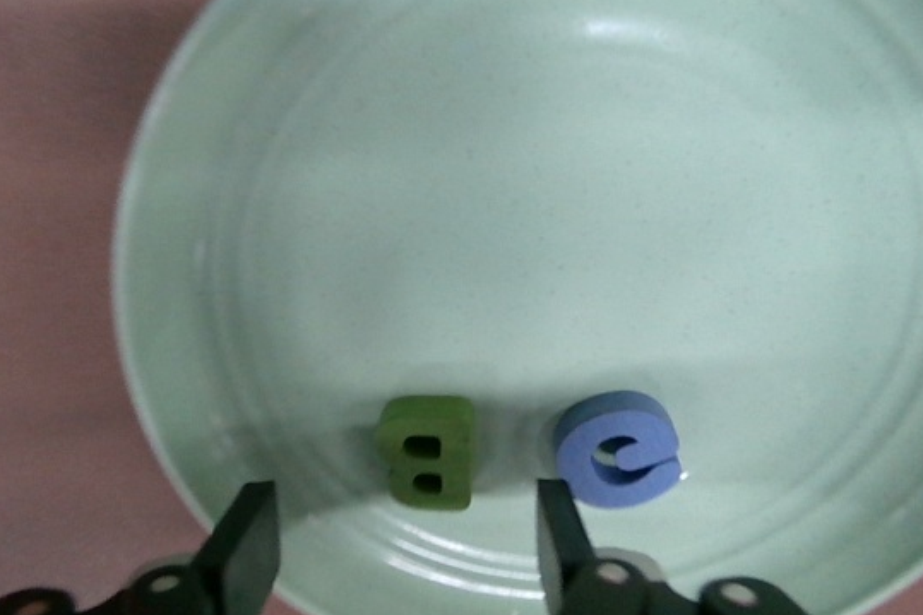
claw tip to the pale green plate at 535,131 distance: 9.6 cm
